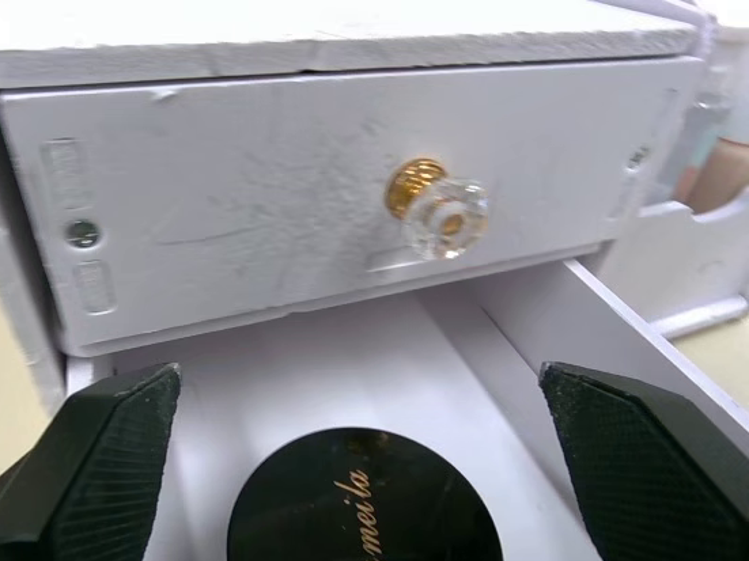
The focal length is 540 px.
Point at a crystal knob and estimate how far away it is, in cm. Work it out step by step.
Location: (442, 211)
Edge pixels: (414, 160), (464, 249)
Apparent size = √((464 − 414)² + (249 − 160)²) = 102 px
Actual size ≈ 2.1 cm
Depth = focal length × actual size / apparent size = 540 × 2.1 / 102 = 11.1 cm
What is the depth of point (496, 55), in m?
0.103
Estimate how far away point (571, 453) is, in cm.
8.5
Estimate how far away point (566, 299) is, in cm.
16.2
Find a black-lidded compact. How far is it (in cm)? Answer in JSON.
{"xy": [363, 546], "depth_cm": 8.4}
